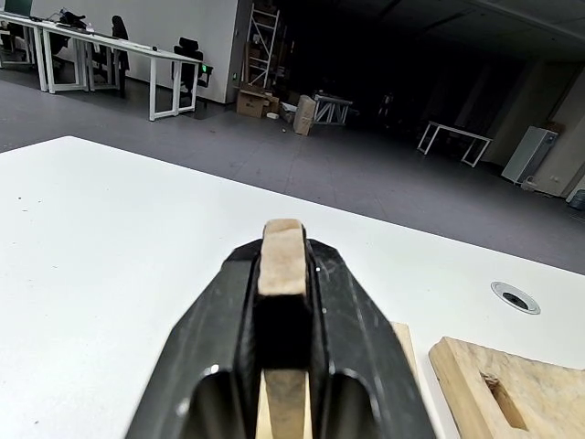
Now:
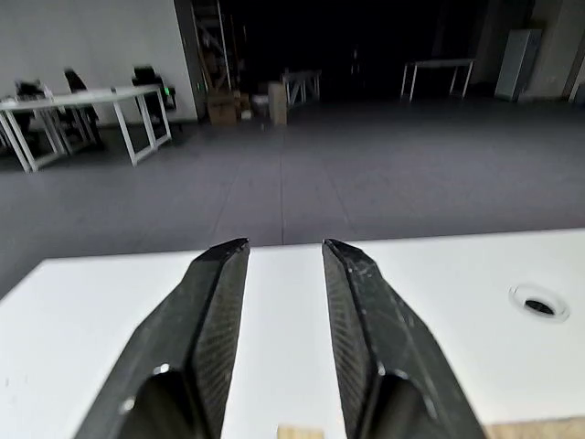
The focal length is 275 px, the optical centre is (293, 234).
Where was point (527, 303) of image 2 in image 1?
[505, 295]
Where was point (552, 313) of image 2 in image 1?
[526, 306]
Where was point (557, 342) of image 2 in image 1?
[526, 326]
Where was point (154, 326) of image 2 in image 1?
on the gripper
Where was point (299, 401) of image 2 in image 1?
hidden
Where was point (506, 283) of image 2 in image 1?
[489, 277]
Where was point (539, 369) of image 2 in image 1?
[508, 337]
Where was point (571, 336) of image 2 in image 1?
[539, 326]
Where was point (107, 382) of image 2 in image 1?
on the gripper
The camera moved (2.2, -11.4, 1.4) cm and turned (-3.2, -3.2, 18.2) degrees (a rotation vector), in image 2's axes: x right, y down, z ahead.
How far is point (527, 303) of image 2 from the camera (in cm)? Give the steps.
Same point in image 1: (505, 295)
Lens distortion: small
With the camera's turn undone = (505, 295) rotated by (3.2, 3.2, -18.2) degrees = (536, 207)
Disparity in y = 207 - 303 = -96 px
Pixels from centre = 207 - 234 = -27 px
Depth = (focal length · move down - pixels from centre · move ahead) / disparity = (275 · (-11.4) - (-27) · 1.4) / (-96) = (-3135 - (-37.8)) / (-96) = -3097.2 / (-96) = 32.3 cm
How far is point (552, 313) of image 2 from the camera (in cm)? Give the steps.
Same point in image 1: (526, 306)
Lens distortion: small
With the camera's turn undone = (526, 306) rotated by (3.2, 3.2, -18.2) degrees = (561, 211)
Disparity in y = 211 - 313 = -102 px
Pixels from centre = 211 - 234 = -23 px
Depth = (focal length · move down - pixels from centre · move ahead) / disparity = (275 · (-11.4) - (-23) · 1.4) / (-102) = (-3135 - (-32.2)) / (-102) = -3102.8 / (-102) = 30.4 cm
